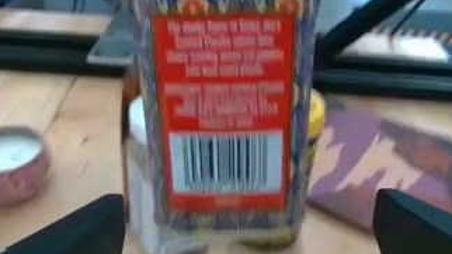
The gap between the jaw tips and the white-lidded jar is about 20 centimetres.
